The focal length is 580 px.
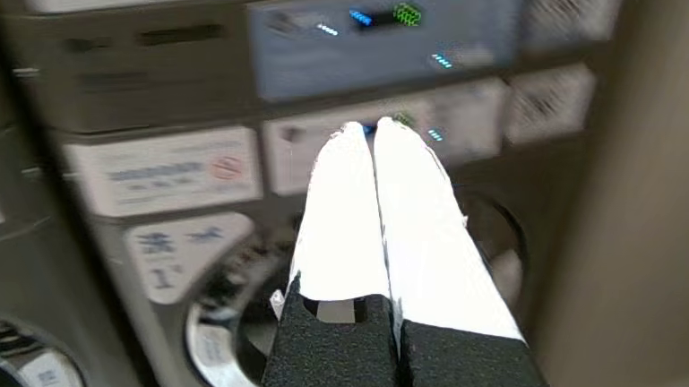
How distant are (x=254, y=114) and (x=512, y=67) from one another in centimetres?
30.3

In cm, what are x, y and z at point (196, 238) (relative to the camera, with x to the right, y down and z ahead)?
(-18.0, 5.4, 71.0)

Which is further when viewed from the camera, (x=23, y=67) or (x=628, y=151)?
(x=628, y=151)

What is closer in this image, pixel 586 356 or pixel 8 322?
pixel 8 322

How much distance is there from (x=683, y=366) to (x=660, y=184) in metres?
0.69

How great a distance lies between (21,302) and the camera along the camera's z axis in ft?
2.42

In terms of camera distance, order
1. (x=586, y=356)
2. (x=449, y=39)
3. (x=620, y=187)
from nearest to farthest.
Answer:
(x=449, y=39) → (x=620, y=187) → (x=586, y=356)

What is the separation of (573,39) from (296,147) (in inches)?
13.62

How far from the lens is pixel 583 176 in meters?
0.87

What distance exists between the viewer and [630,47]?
724 mm

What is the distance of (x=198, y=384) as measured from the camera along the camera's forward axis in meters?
0.94

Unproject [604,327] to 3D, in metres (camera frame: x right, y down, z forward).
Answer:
(0.514, 0.264, 1.193)

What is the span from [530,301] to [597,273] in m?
0.12

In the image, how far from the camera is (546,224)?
935mm

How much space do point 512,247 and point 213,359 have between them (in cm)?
49.2

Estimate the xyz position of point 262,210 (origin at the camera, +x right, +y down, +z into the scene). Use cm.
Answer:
(-9.9, 1.9, 70.5)

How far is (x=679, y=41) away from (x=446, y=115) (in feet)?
1.05

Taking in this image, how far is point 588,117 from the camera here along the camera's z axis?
782 millimetres

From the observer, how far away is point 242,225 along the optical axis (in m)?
0.71

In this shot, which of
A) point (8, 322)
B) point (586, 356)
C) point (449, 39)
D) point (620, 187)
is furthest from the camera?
point (586, 356)

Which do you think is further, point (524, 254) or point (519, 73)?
point (524, 254)

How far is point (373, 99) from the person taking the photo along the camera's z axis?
63.8 centimetres

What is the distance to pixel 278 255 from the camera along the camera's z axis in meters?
0.77
